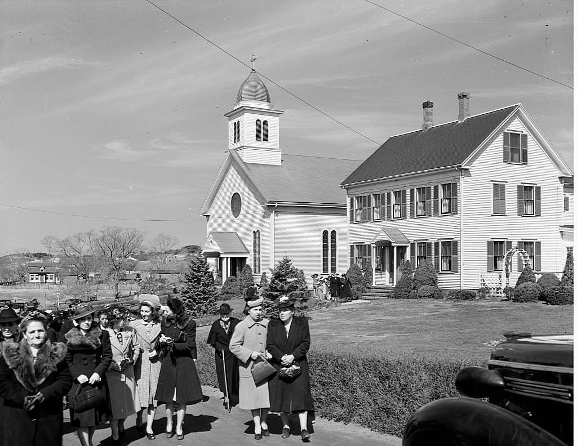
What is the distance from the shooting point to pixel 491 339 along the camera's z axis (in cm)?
1764

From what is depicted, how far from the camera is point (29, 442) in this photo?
20.2ft

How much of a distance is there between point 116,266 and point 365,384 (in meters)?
46.5

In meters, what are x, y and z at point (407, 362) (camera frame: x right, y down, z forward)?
(1.53, 1.80, 8.44)

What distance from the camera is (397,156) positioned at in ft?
119

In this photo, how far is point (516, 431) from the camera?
4.17 m

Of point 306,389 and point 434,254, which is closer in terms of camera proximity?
point 306,389

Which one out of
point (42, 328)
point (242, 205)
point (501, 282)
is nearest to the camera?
point (42, 328)

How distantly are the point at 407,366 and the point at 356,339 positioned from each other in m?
11.3

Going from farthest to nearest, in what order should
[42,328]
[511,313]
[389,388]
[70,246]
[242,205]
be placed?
[70,246] > [242,205] > [511,313] > [389,388] > [42,328]

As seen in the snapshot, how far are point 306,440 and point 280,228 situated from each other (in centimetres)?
3092

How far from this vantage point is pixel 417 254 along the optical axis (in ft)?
109

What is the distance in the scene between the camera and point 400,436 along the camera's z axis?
8352mm

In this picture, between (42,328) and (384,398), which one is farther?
(384,398)

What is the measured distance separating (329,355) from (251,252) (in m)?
31.2

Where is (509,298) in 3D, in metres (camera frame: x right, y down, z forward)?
(9.23, 3.15, 27.48)

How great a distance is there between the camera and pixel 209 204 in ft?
150

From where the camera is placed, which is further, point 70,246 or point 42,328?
point 70,246

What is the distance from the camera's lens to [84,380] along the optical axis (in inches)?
301

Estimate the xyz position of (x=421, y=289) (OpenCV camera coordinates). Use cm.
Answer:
(622, 312, 3064)

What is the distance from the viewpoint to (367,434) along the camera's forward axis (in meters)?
8.61

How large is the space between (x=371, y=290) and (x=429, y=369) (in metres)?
26.2

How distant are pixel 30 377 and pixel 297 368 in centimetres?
355
